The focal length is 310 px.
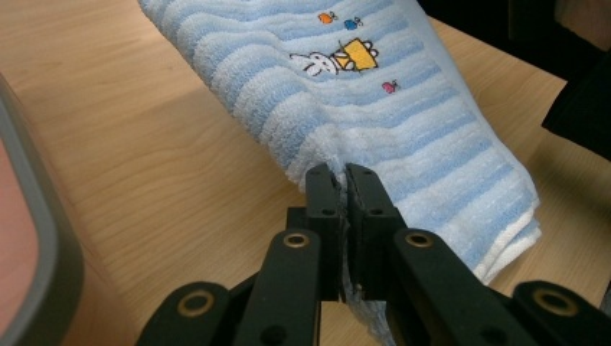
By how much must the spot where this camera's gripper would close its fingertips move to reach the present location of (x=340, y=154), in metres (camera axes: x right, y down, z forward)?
(0.004, -0.009, 0.013)

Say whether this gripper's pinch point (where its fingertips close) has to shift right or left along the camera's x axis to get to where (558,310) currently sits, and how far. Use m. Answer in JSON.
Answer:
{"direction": "right", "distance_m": 0.033}

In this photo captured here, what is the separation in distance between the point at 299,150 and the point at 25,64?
0.974 feet

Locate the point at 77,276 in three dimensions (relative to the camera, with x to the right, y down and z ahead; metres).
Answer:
(-0.064, 0.029, 0.087)

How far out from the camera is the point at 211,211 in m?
0.197

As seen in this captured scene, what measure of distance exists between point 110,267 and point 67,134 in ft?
0.389

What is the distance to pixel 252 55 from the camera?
146mm

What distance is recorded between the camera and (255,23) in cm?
17.4

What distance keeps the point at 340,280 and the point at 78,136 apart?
0.761 ft

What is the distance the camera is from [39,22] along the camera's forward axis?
316 millimetres

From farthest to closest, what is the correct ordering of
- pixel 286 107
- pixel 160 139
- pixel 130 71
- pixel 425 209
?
pixel 130 71
pixel 160 139
pixel 425 209
pixel 286 107

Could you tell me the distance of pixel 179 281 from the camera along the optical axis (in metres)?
0.169

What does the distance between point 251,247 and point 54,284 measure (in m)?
0.112

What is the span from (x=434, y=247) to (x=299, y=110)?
80 mm

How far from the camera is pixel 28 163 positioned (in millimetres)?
98

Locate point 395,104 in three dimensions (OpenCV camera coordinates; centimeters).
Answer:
(5.2, -4.0, 18.0)

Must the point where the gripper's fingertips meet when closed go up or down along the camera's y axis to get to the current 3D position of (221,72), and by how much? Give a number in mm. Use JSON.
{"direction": "up", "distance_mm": 49}

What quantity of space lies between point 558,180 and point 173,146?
0.290 m

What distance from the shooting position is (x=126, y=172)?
0.689ft

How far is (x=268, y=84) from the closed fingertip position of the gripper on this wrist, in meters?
0.054

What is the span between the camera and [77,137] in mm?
225

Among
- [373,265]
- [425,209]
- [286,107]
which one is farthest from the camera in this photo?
[425,209]

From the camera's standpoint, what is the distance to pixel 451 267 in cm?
6.1

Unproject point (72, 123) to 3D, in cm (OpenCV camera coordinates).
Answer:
(-17.6, -3.8, 23.4)

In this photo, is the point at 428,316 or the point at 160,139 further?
the point at 160,139

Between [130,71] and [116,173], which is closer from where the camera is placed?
[116,173]

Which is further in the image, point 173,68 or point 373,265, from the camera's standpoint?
point 173,68
